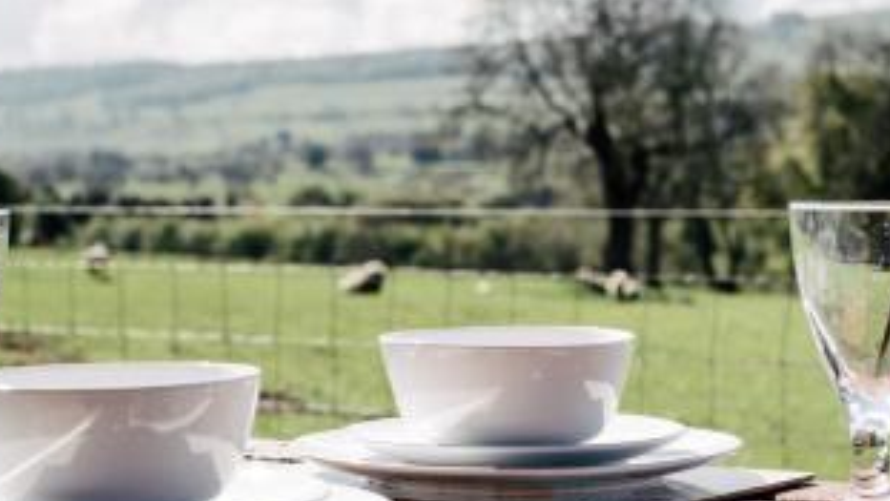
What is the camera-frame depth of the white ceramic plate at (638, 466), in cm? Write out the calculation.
Edge pixels: (288, 446), (740, 446)
Actual size across the line of sight ≈ 25.8 cm
Size in pixels = 740 - 288 = 452 px
Focal length ≈ 3130 px
Distance = focal length · actual size / size in pixels = 3130 · 25.8 / 452 = 178.7 cm
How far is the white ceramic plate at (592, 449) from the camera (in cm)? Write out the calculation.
Edge pixels: (348, 436), (686, 430)
Actual size across the line of sight ≈ 19.3 cm
Size in pixels = √((686 - 348)² + (436 - 430)²) = 338 px
Distance = focal length · actual size / size in pixels = 3130 · 19.3 / 338 = 178.7 cm
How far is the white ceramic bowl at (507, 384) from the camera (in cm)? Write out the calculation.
Edge pixels: (385, 375), (628, 375)
Actual size across the line of sight ≈ 13.7 cm
Size in pixels = 628 - 385 = 243 px
Distance = focal length · actual size / size in pixels = 3130 · 13.7 / 243 = 176.5 cm
